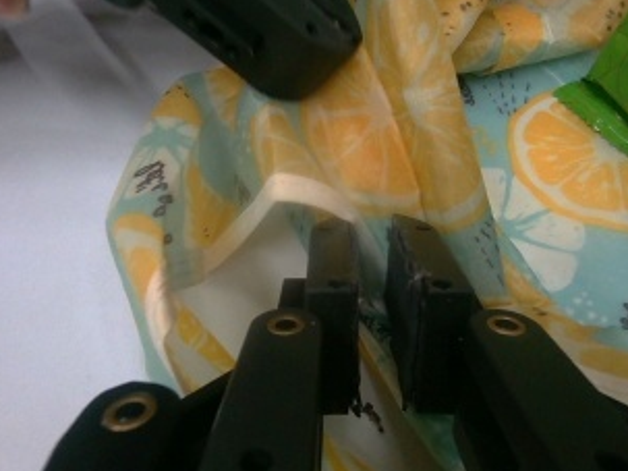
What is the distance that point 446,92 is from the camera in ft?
0.278

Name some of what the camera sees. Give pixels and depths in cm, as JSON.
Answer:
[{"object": "cream hem", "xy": [295, 194], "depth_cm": 8.6}]

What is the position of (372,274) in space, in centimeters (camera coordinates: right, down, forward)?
(1.2, 0.8, 9.2)

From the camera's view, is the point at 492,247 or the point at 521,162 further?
the point at 521,162

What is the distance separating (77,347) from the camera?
0.113 meters

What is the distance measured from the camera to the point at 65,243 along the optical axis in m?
0.128

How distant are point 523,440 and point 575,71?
0.416ft

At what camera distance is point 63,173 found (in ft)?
0.461

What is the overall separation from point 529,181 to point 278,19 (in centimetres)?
7.8

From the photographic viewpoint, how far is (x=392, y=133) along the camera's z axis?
9.2 centimetres

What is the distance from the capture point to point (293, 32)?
0.300 ft

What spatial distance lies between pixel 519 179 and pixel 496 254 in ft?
0.146

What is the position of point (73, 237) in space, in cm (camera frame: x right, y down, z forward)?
(-6.8, 0.1, 12.9)

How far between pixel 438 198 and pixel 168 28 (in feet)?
0.439

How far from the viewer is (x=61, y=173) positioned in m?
0.141

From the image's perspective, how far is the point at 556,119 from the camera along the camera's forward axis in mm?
130

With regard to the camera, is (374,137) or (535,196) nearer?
(374,137)

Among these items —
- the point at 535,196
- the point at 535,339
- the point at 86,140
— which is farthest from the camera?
the point at 86,140
